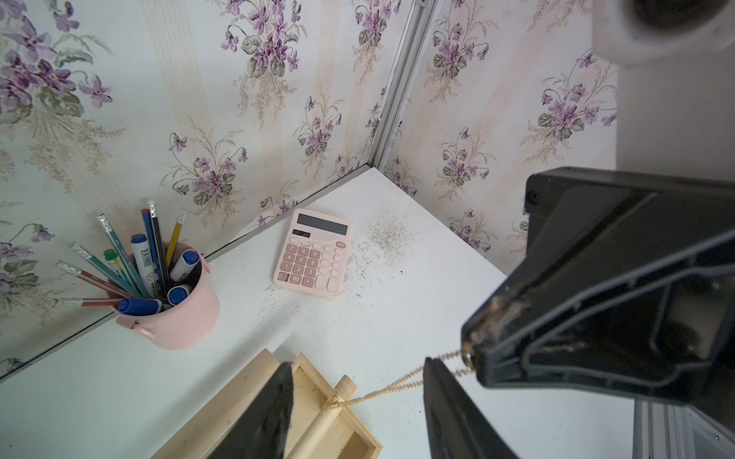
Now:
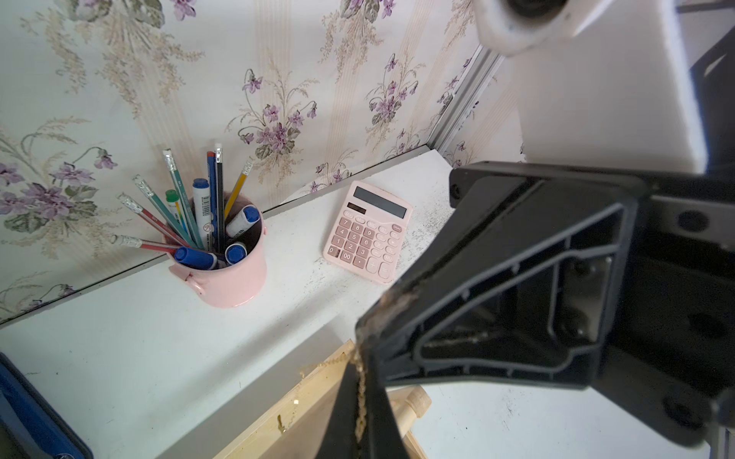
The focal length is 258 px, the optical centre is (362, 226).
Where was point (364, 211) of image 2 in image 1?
[308, 235]
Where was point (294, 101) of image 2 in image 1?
[223, 151]
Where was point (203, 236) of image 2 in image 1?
[148, 286]
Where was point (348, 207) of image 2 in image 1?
[293, 233]
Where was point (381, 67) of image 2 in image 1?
[301, 109]
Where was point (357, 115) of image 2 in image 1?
[289, 151]
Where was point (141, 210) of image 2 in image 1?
[80, 272]
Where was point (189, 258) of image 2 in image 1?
[133, 307]
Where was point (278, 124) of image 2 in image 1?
[211, 172]
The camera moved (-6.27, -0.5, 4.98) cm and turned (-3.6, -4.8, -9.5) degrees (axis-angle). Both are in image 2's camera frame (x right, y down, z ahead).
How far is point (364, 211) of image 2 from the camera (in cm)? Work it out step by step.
Match in image 1: (308, 235)
Lens distortion: small
Without the rotation = (308, 235) rotated by (3.6, 4.8, 9.5) degrees = (331, 212)
Disparity in x = 331 - 364 = -33 px
Pixels from centre = 331 - 362 = -31 px
Depth = (focal length * move right - pixels from centre * move ahead) / disparity = (258 * (-6.27) - (-31) * 4.98) / (-33) = (-1617.66 - (-154.38)) / (-33) = -1463.28 / (-33) = 44.3 cm
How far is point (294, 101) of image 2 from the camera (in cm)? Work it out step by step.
Match in image 1: (223, 151)
Lens distortion: small, but non-square pixels can throw off triangulation
Depth by eye: about 33.7 cm
